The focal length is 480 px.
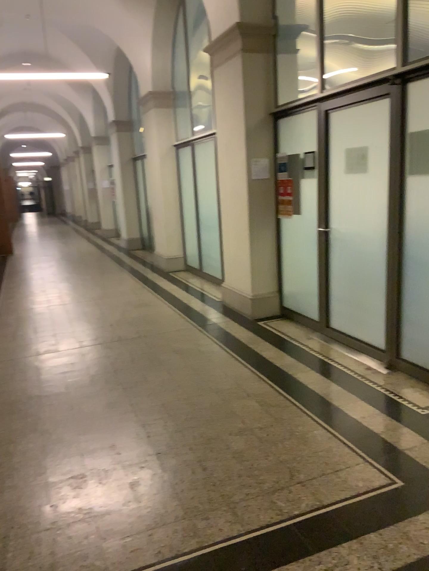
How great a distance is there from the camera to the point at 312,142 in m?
4.22

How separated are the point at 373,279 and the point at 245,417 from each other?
4.93 feet

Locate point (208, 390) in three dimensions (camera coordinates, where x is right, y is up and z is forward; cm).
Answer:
(-4, -83, 353)

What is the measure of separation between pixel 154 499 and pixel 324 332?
258 cm

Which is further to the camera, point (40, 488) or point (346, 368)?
point (346, 368)

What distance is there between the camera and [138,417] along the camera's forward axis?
3.17 meters

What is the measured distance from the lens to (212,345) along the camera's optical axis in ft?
14.7

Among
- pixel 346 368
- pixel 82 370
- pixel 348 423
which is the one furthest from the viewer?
pixel 82 370

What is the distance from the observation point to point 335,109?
389 centimetres

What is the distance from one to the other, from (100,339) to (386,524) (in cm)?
333

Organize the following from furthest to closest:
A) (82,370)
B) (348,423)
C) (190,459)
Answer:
(82,370) > (348,423) > (190,459)

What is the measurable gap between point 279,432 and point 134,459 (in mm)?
876

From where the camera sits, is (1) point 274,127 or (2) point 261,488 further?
(1) point 274,127

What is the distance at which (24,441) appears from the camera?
294 cm

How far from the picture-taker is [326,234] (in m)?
4.22

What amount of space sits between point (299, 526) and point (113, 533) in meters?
0.83

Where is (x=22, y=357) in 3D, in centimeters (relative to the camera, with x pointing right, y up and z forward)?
(-177, -72, 440)

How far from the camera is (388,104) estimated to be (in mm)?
3312

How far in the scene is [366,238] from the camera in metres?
3.75

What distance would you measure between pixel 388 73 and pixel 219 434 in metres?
2.68

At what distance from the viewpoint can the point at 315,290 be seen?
449 cm

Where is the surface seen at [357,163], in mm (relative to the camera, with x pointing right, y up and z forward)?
(1133, 917, 3748)
